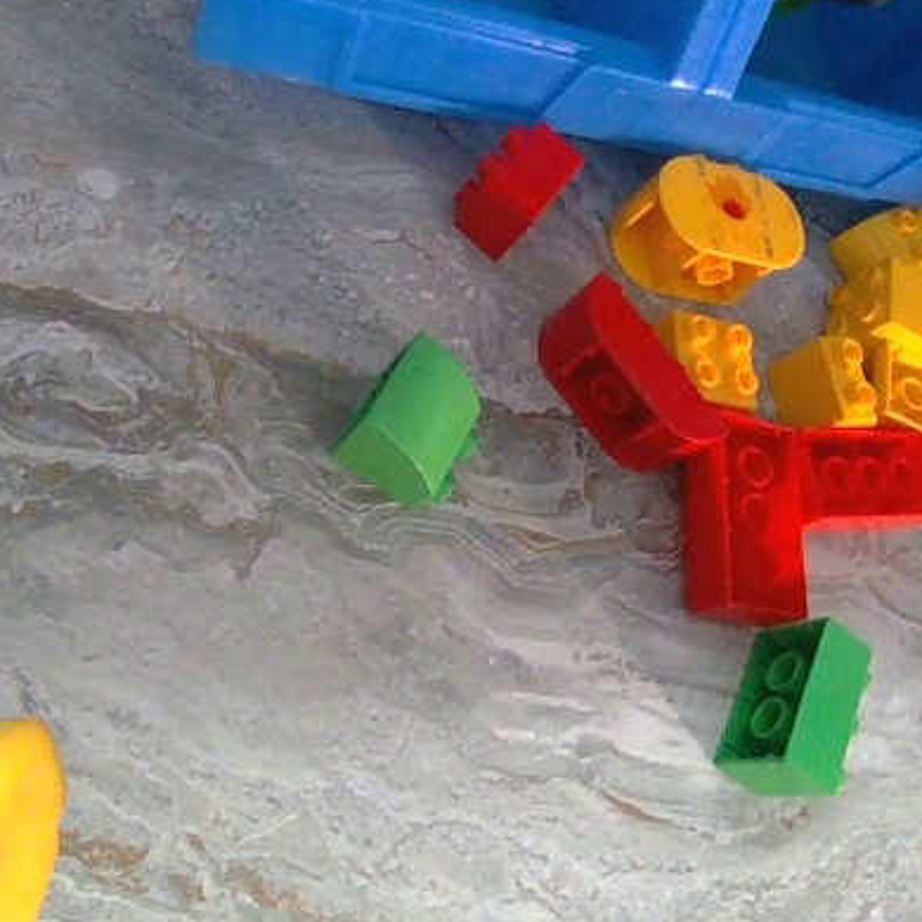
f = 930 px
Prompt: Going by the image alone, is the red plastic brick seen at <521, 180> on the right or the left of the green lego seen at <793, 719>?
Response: left

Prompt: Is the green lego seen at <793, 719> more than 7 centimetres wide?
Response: no

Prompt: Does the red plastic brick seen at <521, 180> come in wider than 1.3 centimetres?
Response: yes

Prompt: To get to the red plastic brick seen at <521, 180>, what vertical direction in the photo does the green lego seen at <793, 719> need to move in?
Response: up

